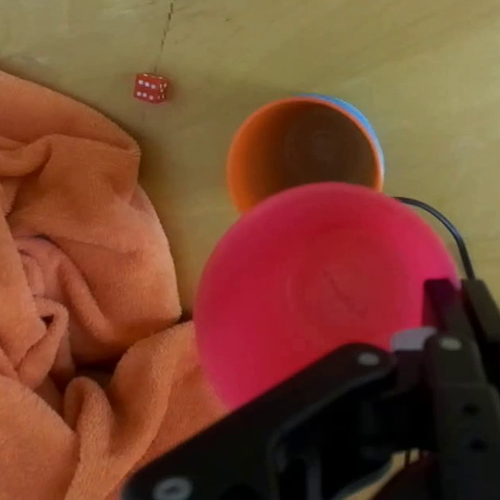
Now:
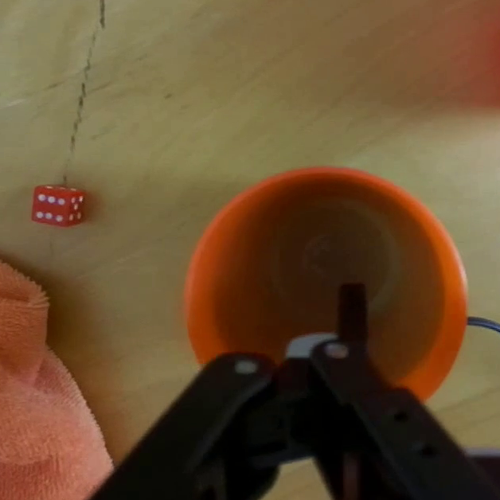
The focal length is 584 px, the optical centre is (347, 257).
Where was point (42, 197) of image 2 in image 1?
[141, 81]
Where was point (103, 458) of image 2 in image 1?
[169, 258]
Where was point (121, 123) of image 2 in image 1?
[195, 34]
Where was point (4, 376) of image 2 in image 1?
[113, 195]
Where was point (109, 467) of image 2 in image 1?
[171, 264]
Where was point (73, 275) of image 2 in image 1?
[156, 136]
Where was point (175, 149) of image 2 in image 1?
[229, 57]
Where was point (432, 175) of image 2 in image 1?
[402, 98]
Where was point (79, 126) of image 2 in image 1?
[166, 34]
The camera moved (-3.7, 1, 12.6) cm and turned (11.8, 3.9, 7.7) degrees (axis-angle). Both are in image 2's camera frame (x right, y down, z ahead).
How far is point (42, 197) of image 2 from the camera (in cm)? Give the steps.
Same point in image 1: (141, 81)
Lens distortion: small
Corrected for the turn = (141, 81) rotated by (-11.8, -3.9, -7.7) degrees = (89, 234)
Shift in x = 89 - 42 = 47 px
Pixels from centre = 89 - 347 = -258 px
Depth = (focal length * move right - pixels from centre * move ahead) / shift = (584 * (-3.7) - (-258) * 12.6) / 47 = (-2160.8 - (-3250.8)) / 47 = 1090 / 47 = 23.2 cm
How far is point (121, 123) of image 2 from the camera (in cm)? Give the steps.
Same point in image 1: (195, 34)
Lens distortion: small
Corrected for the turn = (195, 34) rotated by (-11.8, -3.9, -7.7) degrees = (141, 184)
Shift in y = 184 - 123 = 61 px
Pixels from centre = 184 - 257 = -73 px
Depth = (focal length * move down - pixels from centre * move ahead) / shift = (584 * 1 - (-73) * 12.6) / 61 = (584 - (-919.8)) / 61 = 1503.8 / 61 = 24.7 cm
